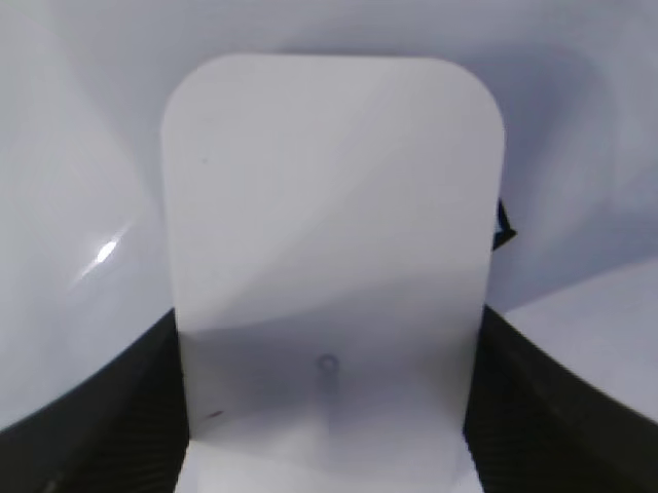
Depth of point (x=642, y=200) from the viewer in inches? Answer in JSON.
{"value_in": 4.9}
distance point (x=78, y=90) and point (x=128, y=115)
Report lengths in inches. Answer in JSON.
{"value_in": 0.5}
I'd like the distance from the camera to point (x=371, y=65). Report lengths in inches. Answer in JSON.
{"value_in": 3.3}
is the camera less than 2 inches away from point (x=192, y=340)
Answer in JSON.
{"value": false}
If I'm looking through this camera, how far away is point (x=78, y=90) in inches? Answer in JSON.
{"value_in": 5.0}
How far would I have to move to get from point (x=642, y=200) to point (x=159, y=401) in a straight line in inches? Answer in JSON.
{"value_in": 4.7}
Let me know the depth of point (x=128, y=115). Report lengths in inches. Answer in JSON.
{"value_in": 5.1}
